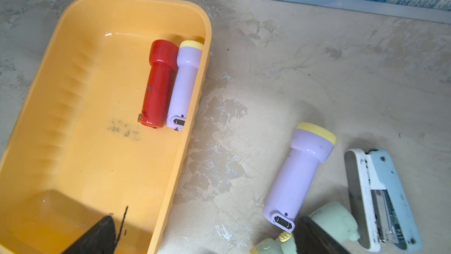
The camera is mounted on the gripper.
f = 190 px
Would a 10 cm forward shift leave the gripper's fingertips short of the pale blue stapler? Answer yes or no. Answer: No
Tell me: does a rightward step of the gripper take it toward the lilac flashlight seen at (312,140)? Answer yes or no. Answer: Yes
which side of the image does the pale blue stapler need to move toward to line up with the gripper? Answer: left
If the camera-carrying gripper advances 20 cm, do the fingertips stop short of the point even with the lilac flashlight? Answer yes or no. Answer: No
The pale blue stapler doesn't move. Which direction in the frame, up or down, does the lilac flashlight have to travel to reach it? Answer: down
